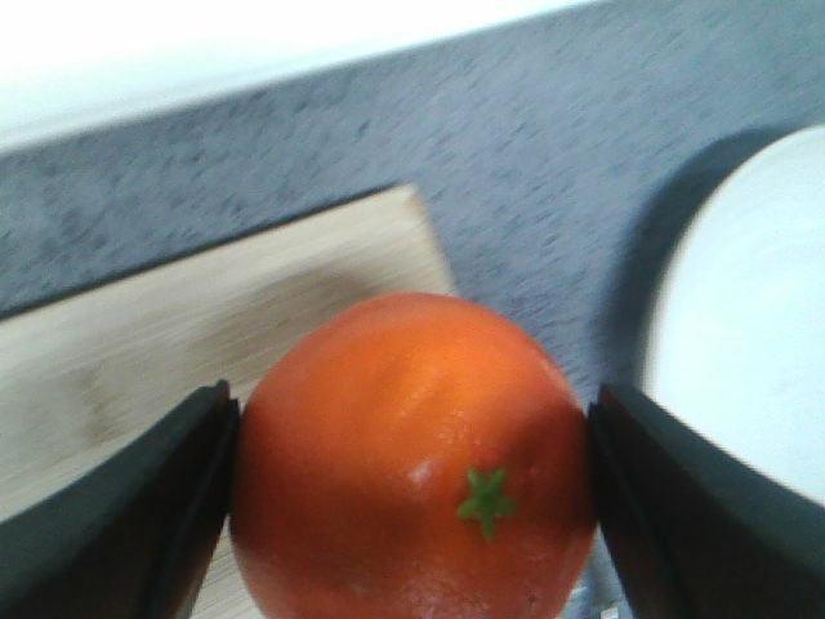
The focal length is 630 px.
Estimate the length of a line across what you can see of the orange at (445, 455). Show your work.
Physical size ≈ 5.8 cm
Opposite edges: (239, 455), (585, 455)
Size in the image = 585 − 239 = 346 px
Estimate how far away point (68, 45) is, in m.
0.17
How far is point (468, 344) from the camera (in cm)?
10.5
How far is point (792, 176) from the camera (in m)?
0.24
